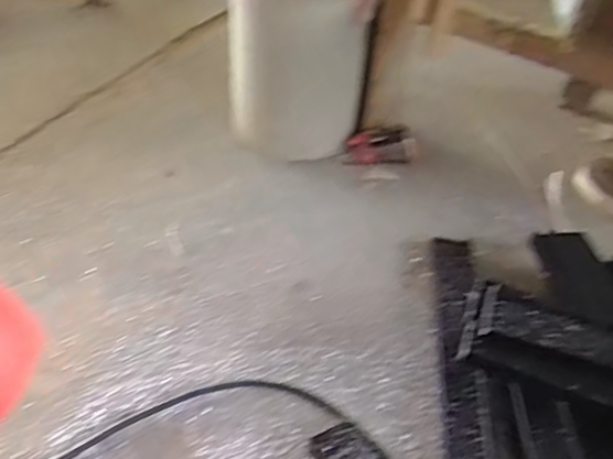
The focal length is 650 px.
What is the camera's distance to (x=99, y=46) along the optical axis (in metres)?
1.012

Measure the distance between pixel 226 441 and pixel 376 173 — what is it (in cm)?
41.7

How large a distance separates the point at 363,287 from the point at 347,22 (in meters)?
0.313

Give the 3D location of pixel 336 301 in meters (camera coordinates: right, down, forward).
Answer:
(0.033, 0.078, 0.716)

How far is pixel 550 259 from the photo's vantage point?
29.44 inches

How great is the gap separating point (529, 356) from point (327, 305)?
212 mm

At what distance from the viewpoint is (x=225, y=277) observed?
0.727 metres

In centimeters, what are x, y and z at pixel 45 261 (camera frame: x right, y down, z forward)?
(-29.0, 3.6, 70.9)

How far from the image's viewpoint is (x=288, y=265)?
738 mm

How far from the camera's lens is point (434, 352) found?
673 mm

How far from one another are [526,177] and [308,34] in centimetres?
35.0

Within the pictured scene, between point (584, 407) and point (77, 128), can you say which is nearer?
point (584, 407)

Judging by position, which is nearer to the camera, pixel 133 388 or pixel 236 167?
pixel 133 388

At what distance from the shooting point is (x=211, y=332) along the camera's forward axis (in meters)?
0.679

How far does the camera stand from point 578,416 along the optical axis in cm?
58.5

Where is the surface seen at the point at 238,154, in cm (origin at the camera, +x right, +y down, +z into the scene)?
(-9.2, -10.1, 87.4)

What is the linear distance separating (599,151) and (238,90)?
0.492 meters

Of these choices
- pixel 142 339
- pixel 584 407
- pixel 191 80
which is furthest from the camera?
pixel 191 80

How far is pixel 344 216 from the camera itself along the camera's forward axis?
0.791 m

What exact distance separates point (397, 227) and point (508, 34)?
0.389 meters

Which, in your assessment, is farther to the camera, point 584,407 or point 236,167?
point 236,167

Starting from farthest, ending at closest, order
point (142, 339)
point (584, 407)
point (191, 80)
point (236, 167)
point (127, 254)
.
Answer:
point (191, 80)
point (236, 167)
point (127, 254)
point (142, 339)
point (584, 407)

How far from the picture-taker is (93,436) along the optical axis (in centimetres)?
58.7
